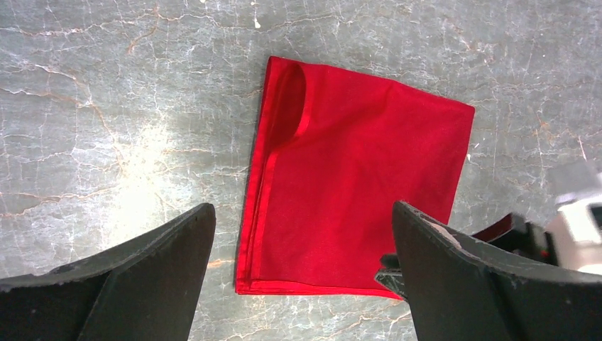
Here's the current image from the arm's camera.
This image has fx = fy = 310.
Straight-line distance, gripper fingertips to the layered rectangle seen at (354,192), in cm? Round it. 19 centimeters
